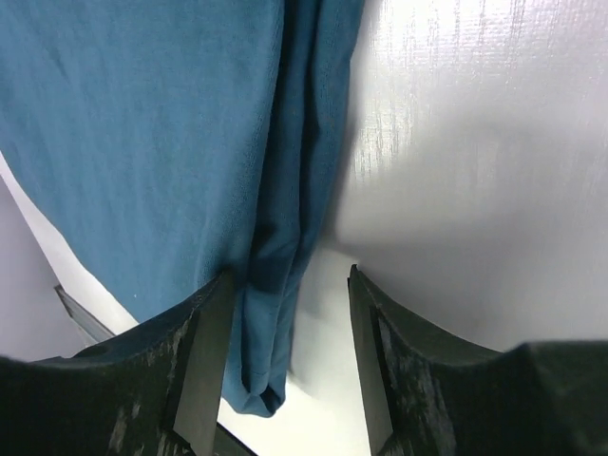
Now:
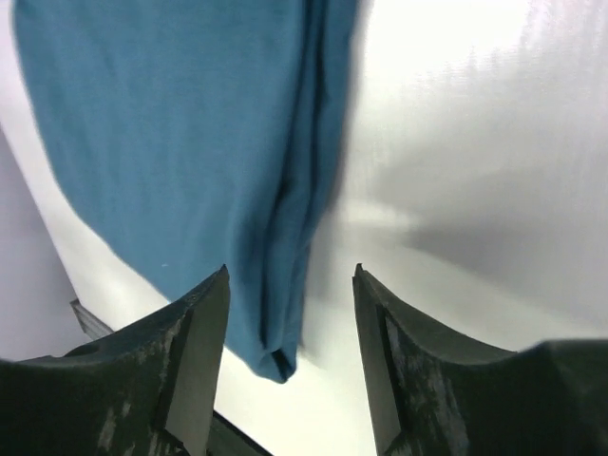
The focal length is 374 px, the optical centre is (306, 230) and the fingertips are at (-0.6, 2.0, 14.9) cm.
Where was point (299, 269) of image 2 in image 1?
[287, 309]
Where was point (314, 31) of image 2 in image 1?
[302, 50]
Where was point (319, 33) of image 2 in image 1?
[309, 52]
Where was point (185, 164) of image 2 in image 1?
[153, 189]
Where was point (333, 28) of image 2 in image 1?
[328, 46]
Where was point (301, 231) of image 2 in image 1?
[288, 276]
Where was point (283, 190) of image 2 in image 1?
[261, 237]
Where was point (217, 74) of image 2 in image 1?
[182, 93]
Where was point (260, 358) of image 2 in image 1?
[245, 401]
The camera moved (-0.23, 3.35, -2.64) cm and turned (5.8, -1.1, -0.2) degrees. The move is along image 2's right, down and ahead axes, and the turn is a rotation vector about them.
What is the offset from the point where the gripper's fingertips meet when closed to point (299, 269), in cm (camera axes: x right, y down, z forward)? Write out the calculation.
Match in image 1: (287, 309)
Lens distortion: small
Without the rotation = (287, 309) rotated by (-5.8, 1.1, 0.2) degrees = (293, 349)
Parallax in y = 349 - 269 = 80 px
Pixels from centre = 349 - 230 = 119 px
Depth = (focal length * move down - pixels from centre * move ahead) / parallax = (374 * 3.35 - 119 * (-2.64)) / 80 = (1252.9 - (-314.16)) / 80 = 1567.06 / 80 = 19.6 cm
Right of the camera = (x - centre x) * depth / focal length = (299 - 306) * 19.6 / 374 = -0.4 cm
Down from the camera = (y - centre y) * depth / focal length = (269 - 230) * 19.6 / 374 = 2.0 cm
From the fingertips = (right, down, depth) - fingertips = (-0.4, 2.0, 19.6) - (-0.6, 2.0, 14.9) = (0.2, 0.0, 4.7) cm
Would closing now pinch that exact spot? no
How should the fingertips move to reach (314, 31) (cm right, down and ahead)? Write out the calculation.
Match in image 1: (302, 50)
Lens distortion: small
Without the rotation = (302, 50) rotated by (-5.8, 1.1, 0.2) degrees = (310, 95)
Parallax in y = 95 - 31 = 64 px
Pixels from centre = 95 - 230 = -135 px
Depth = (focal length * move down - pixels from centre * move ahead) / parallax = (374 * 3.35 - (-135) * (-2.64)) / 64 = (1252.9 - 356.4) / 64 = 896.5 / 64 = 14.0 cm
Right of the camera = (x - centre x) * depth / focal length = (314 - 306) * 14.0 / 374 = 0.3 cm
Down from the camera = (y - centre y) * depth / focal length = (31 - 230) * 14.0 / 374 = -7.4 cm
From the fingertips = (right, down, depth) - fingertips = (0.3, -7.4, 14.0) - (-0.6, 2.0, 14.9) = (0.9, -9.4, -0.9) cm
Would closing now pinch that exact spot? no
